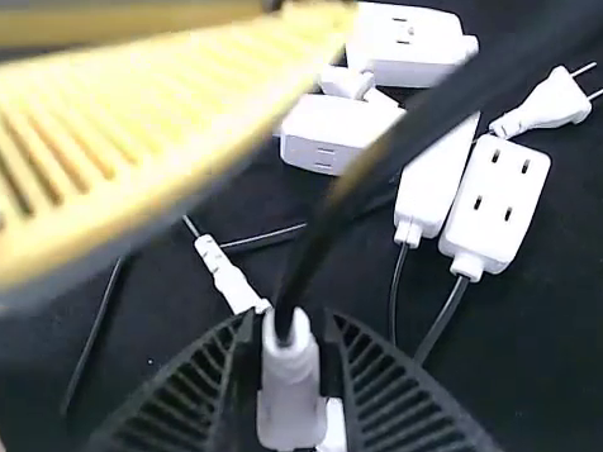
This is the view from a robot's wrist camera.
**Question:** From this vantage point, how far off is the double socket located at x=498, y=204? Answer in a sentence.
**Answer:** Its depth is about 0.215 m.

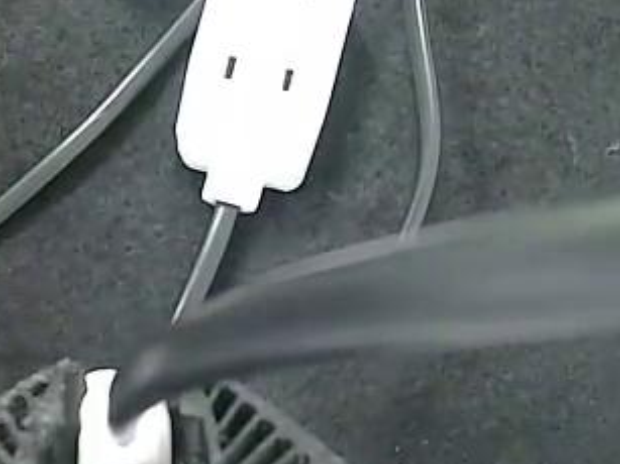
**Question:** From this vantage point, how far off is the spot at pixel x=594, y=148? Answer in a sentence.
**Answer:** Its depth is about 0.207 m.

